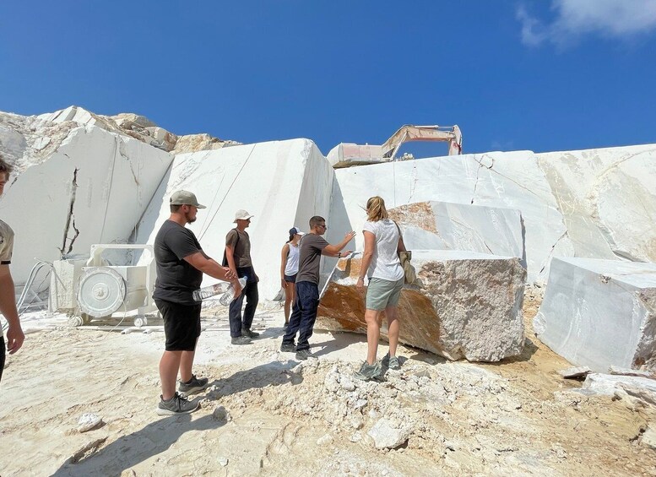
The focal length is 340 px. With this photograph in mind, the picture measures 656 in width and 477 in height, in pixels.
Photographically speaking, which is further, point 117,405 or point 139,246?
point 139,246

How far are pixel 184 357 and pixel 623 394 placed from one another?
10.1 feet

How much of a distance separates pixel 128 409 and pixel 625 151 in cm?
1106

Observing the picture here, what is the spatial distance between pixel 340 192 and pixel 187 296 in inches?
273

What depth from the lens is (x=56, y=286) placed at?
4.20 meters

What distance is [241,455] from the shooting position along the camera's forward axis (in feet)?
5.80

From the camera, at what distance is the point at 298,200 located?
6.40 m

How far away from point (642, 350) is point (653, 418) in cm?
73

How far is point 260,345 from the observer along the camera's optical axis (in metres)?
3.48

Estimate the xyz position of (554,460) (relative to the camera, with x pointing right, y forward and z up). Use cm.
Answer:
(119, 181, -116)

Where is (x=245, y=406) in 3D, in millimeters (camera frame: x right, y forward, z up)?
(-544, 2266, -1104)

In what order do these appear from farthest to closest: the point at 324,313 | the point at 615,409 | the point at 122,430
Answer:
the point at 324,313 → the point at 615,409 → the point at 122,430

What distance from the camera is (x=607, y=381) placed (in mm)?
2592

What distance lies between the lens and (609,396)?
2.48 m

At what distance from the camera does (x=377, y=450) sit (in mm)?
1856

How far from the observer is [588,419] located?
2252 mm

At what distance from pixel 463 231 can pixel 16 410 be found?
579cm

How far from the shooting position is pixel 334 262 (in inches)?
289

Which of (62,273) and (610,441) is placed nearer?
(610,441)

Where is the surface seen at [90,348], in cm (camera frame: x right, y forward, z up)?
(-243, 353, -112)

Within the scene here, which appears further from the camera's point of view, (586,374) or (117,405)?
(586,374)

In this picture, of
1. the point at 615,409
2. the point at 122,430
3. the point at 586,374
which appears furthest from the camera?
the point at 586,374

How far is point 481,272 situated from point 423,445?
162cm
